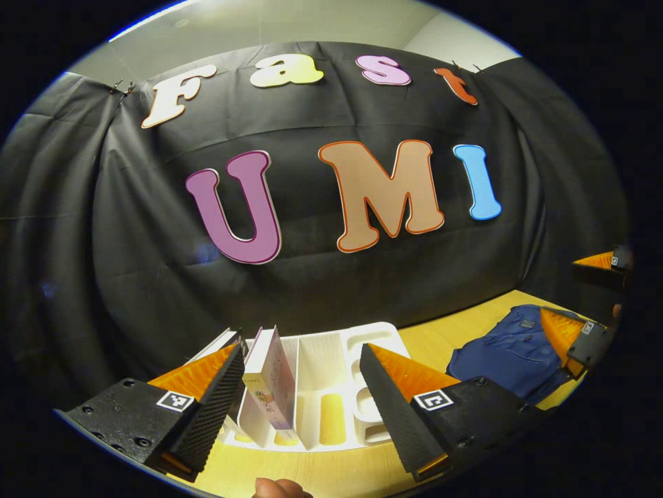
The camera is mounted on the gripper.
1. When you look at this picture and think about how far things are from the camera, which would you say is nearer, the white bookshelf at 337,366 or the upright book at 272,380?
The upright book is nearer.
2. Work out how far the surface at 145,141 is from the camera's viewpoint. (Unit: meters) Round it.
That's 0.44 meters.
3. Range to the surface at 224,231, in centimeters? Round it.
The camera is 52 centimeters from the surface at 224,231.
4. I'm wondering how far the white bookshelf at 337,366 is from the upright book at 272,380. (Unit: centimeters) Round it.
Close to 22 centimeters.
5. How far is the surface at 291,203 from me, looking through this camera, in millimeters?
531 millimeters.
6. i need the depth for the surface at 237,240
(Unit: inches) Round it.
21 inches, roughly.
